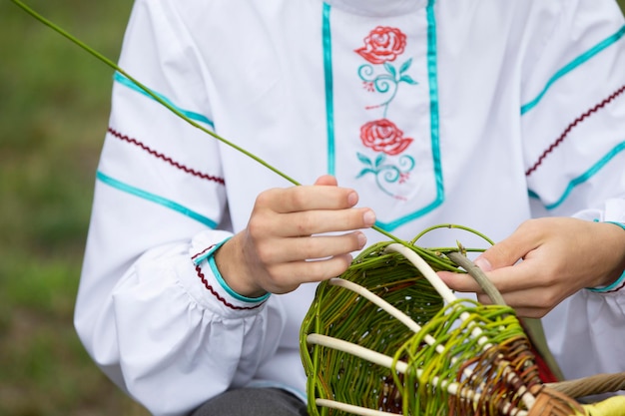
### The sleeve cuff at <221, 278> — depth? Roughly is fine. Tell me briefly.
In this image, the depth of the sleeve cuff at <221, 278> is roughly 116 centimetres.

